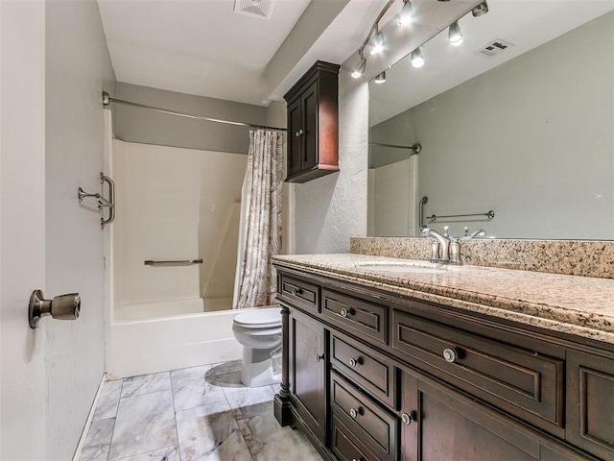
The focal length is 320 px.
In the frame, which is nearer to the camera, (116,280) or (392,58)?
(392,58)

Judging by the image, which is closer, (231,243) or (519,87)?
(519,87)

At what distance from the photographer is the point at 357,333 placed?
42.7 inches

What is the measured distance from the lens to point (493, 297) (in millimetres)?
625

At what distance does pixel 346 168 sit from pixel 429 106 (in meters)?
0.65

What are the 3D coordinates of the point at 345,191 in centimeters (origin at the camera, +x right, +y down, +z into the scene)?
(26, -26, 213)

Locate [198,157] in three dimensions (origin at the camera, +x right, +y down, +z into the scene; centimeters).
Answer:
(-114, -76, 331)

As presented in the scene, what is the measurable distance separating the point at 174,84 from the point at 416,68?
240cm

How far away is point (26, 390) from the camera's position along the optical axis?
1.72ft

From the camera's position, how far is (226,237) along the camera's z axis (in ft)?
11.4

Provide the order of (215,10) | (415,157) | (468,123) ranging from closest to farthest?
(468,123) → (415,157) → (215,10)

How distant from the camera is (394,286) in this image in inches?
34.4

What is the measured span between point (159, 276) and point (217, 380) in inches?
56.3

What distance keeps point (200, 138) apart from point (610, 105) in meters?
3.21

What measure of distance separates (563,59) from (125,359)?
2906 mm

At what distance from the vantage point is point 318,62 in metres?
2.06

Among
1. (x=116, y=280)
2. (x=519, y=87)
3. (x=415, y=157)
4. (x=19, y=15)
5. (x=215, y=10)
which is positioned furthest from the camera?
(x=116, y=280)

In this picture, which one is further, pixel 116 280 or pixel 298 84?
pixel 116 280

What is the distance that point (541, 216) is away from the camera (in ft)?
3.66

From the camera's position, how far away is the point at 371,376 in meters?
1.04

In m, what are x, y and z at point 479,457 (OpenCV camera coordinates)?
(0.38, 0.50, 0.70)

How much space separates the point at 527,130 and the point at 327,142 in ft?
3.78

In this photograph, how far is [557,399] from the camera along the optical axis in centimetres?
54
